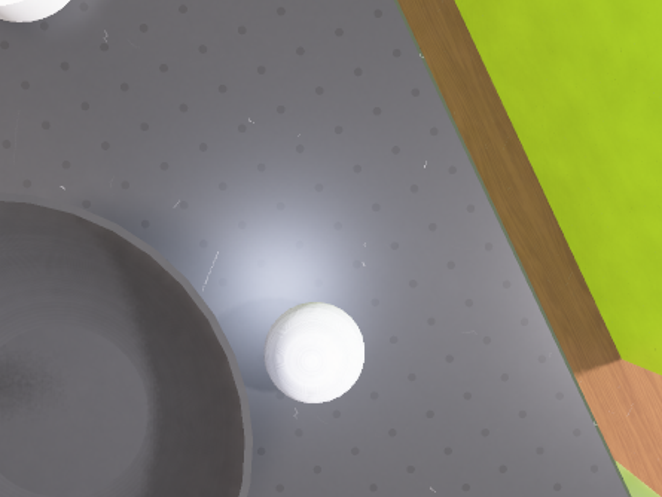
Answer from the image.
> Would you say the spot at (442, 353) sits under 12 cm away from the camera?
No.
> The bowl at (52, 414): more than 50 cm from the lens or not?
No.
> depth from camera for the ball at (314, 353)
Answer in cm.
Approximately 24.6 cm.
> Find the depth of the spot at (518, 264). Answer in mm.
Approximately 286 mm.
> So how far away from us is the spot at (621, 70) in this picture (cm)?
Approximately 69.6 cm.
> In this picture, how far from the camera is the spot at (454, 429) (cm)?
Approximately 28.7 cm.
